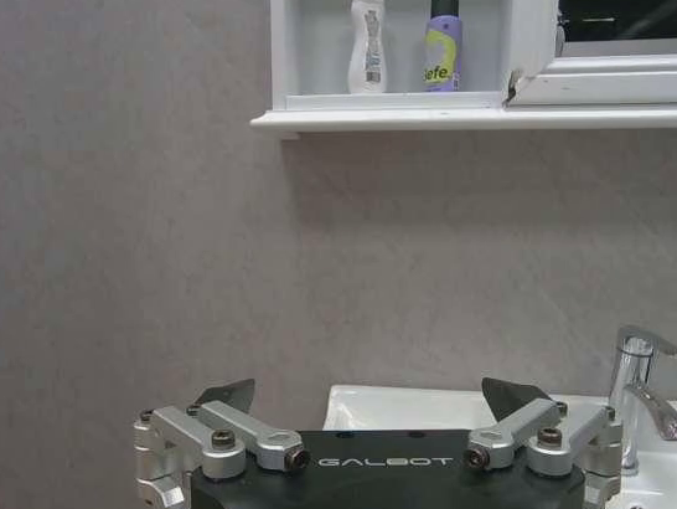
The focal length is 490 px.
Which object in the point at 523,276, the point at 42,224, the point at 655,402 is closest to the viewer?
the point at 655,402

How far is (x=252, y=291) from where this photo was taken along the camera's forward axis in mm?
742

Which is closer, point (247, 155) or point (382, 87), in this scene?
point (382, 87)

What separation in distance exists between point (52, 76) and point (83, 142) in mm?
106

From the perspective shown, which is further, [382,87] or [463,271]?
[463,271]

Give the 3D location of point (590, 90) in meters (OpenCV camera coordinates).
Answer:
(0.274, -0.178, 0.532)

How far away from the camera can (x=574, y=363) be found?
0.69 metres

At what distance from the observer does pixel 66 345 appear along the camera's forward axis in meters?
0.80

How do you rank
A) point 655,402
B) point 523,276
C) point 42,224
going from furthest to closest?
point 42,224, point 523,276, point 655,402

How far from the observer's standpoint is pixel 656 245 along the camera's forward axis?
64.9cm

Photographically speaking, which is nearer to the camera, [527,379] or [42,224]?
[527,379]

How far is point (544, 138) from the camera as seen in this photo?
654 millimetres

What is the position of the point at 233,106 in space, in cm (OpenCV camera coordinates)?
(-15.0, -21.2, 71.1)

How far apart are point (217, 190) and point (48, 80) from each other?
309mm

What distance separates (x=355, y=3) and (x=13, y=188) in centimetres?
60.0

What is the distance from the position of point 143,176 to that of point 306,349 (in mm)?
360

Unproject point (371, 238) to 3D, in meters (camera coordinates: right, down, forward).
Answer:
(0.047, -0.021, 0.704)

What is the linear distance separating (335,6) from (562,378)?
1.989ft

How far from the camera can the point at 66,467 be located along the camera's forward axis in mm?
836

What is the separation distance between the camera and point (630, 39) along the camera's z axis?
0.57m

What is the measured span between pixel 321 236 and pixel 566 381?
0.41 metres

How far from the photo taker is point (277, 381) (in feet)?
2.48

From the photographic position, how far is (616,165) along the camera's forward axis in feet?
2.11
